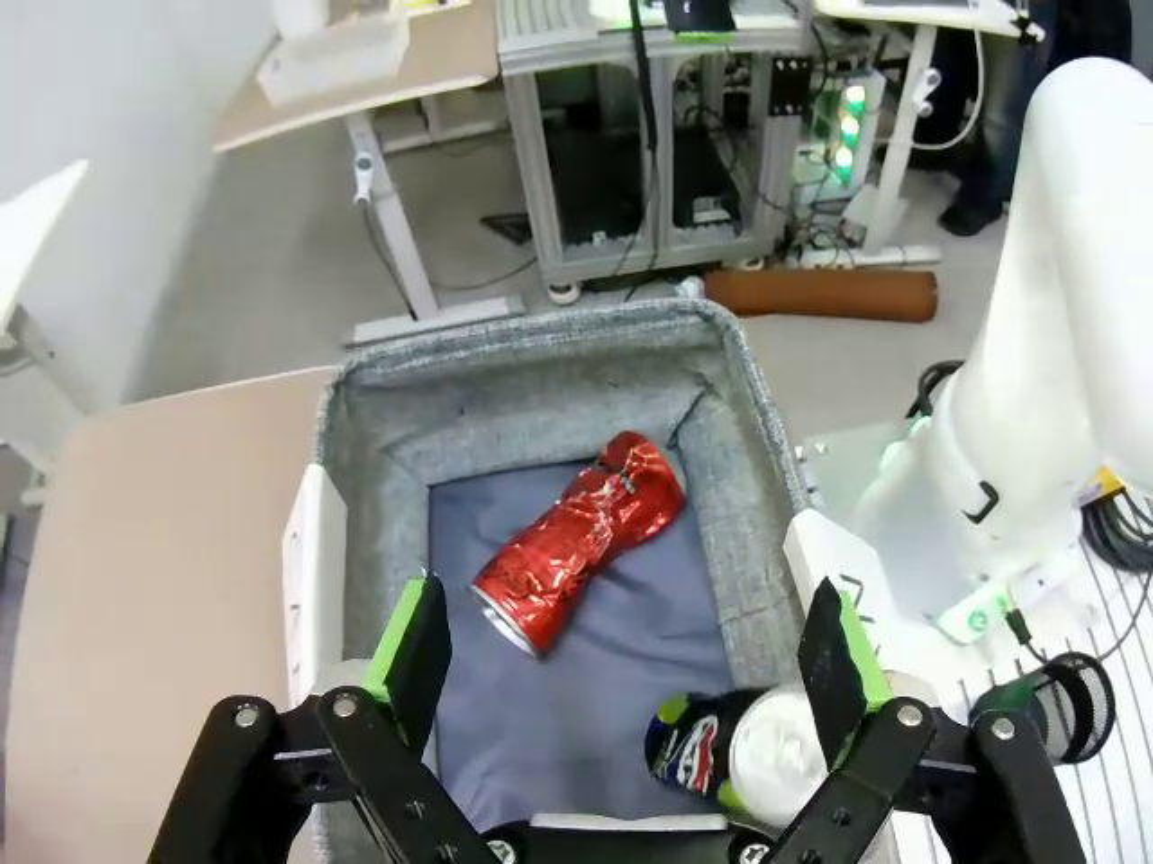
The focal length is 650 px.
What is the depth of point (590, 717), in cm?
33.8
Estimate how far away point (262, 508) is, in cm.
42.5
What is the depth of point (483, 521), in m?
0.40
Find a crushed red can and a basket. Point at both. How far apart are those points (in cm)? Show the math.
Crushed red can: at (579, 542), depth ~ 37.2 cm
Basket: at (523, 369), depth ~ 36.6 cm
Offset across the image ~ 10.3 cm
Depth offset = 37.2 - 36.6 = 0.6 cm
Total distance = sqrt(offset across the image**2 + depth offset**2) = sqrt(10.3**2 + 0.6**2) = 10.3 cm
